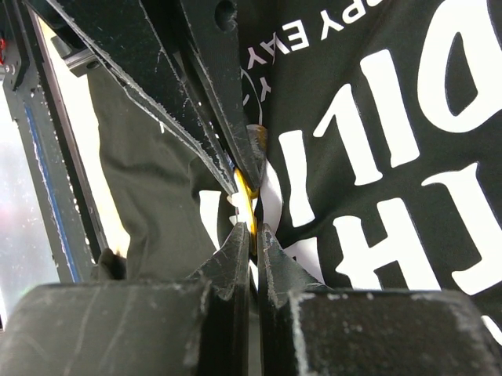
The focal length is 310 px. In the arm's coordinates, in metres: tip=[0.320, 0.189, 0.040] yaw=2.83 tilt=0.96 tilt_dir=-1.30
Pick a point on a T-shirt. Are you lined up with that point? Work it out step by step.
T-shirt: pixel (375, 94)
Where the gripper would land if lowered straight down: (281, 221)
Gap right in the image ~ 0.047 m
Gap up in the image ~ 0.062 m
Image right, in the arm's axes = (cos(yaw), sin(yaw)) = (cos(2.83), sin(2.83)) = (-0.952, 0.307)
Image up, in the arm's axes = (-sin(yaw), cos(yaw)) = (-0.307, -0.952)
Move = gap right * image right + gap up * image up = 0.047 * (-0.952, 0.307) + 0.062 * (-0.307, -0.952) = (-0.064, -0.045) m
Goal = tip + move = (0.320, 0.189) + (-0.064, -0.045) = (0.256, 0.144) m
Length of the move = sqrt((-0.064)**2 + (-0.045)**2) = 0.078 m
Lined up (within 0.02 m)? 0.078 >= 0.02, so no
